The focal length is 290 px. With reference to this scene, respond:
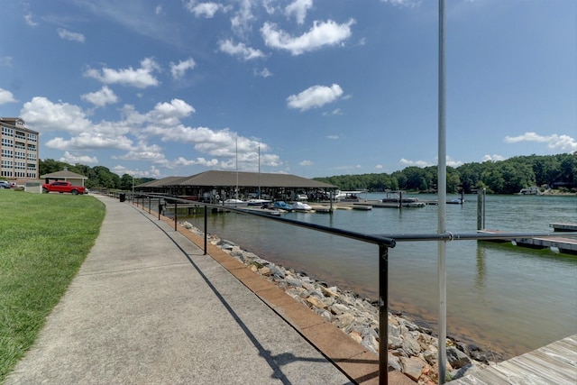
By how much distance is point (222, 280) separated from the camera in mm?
3648

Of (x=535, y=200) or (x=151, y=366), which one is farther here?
(x=535, y=200)

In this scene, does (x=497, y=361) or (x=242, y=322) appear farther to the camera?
(x=497, y=361)

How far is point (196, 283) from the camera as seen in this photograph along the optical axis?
3.57 meters

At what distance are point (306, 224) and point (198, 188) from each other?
48.7 m

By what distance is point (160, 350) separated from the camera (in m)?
2.08

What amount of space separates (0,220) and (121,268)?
24.1 feet

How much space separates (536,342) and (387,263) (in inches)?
248

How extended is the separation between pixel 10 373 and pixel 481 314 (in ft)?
26.5

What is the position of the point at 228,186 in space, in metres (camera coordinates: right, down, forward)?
(-8.94, -0.94, 42.91)

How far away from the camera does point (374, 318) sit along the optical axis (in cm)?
558

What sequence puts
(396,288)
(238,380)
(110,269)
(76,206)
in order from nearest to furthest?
(238,380), (110,269), (396,288), (76,206)

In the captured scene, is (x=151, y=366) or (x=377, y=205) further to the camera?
(x=377, y=205)

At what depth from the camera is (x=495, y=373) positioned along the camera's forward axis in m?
1.64

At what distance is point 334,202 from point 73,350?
56.5m

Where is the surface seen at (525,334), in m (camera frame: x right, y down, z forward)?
(4.78, 2.86, 5.81)

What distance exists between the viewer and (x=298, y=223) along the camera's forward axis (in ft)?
7.62

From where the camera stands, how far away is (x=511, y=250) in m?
15.5

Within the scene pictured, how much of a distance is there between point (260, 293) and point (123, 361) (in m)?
1.47

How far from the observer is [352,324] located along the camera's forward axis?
14.8 feet

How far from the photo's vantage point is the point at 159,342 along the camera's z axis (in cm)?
220

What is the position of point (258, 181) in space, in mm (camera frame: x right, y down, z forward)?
(-5180, -1856, 49375)

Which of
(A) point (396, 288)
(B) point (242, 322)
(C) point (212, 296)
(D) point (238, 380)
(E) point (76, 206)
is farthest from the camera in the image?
(E) point (76, 206)
